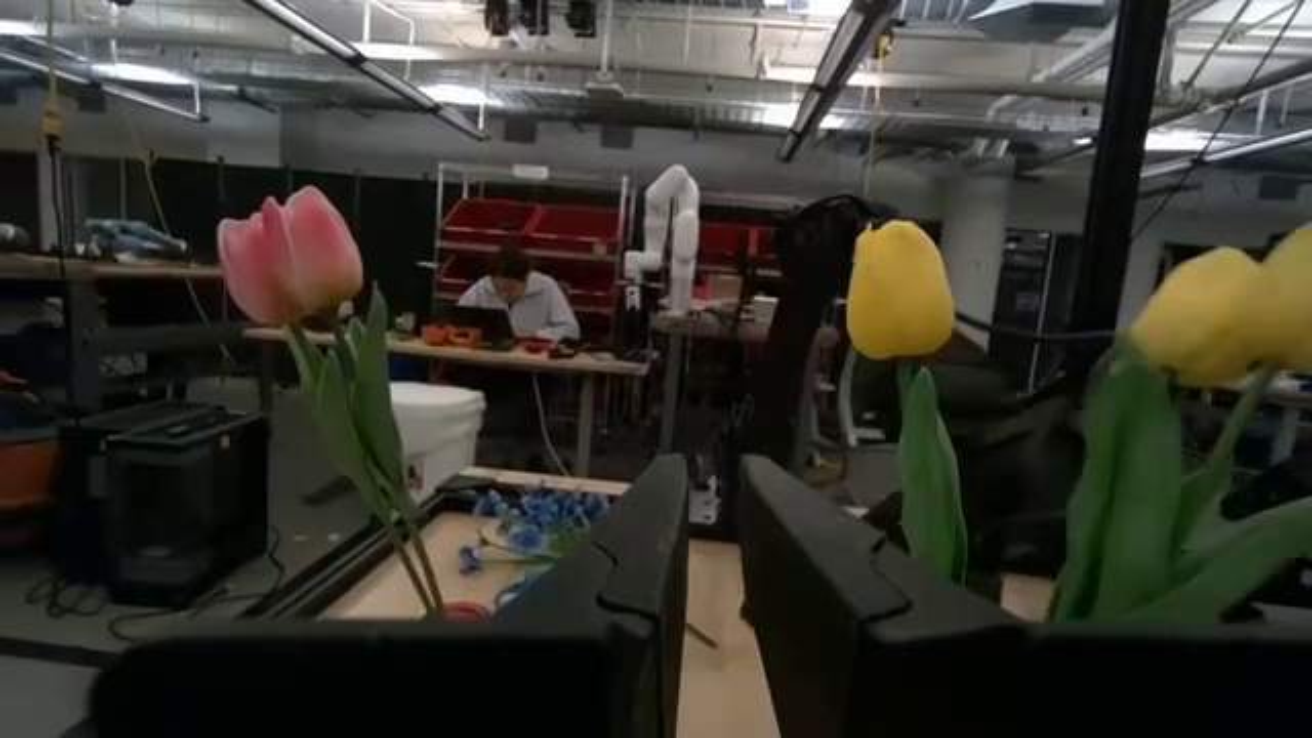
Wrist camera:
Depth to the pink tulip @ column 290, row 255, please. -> 10 in
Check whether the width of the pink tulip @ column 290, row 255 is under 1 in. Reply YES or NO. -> NO
